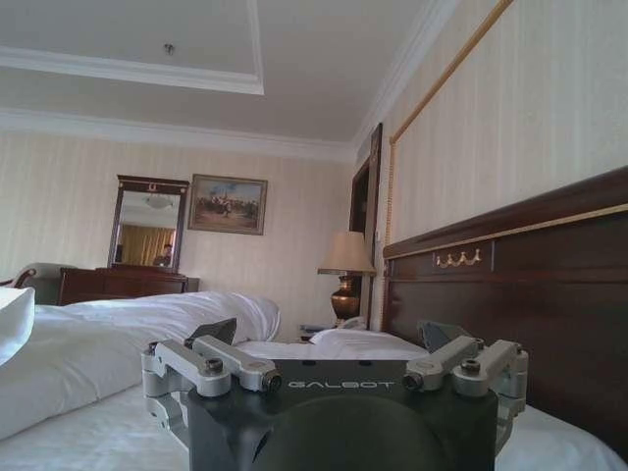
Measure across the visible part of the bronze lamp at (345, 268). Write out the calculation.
Physical size ≈ 53.1 cm
Edges: (334, 235), (358, 306)
Apparent size = √((358 − 334)² + (306 − 235)²) = 75 px
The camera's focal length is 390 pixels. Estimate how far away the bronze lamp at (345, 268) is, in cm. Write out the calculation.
Distance = focal length × physical size ÷ apparent size = 390 × 53.1 ÷ 75 = 276.1 cm
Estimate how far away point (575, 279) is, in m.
0.840
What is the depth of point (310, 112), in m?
3.473
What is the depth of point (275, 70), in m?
2.836
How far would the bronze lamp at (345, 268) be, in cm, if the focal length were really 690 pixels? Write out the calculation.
Distance = focal length × physical size ÷ apparent size = 690 × 53.1 ÷ 75 = 488.5 cm
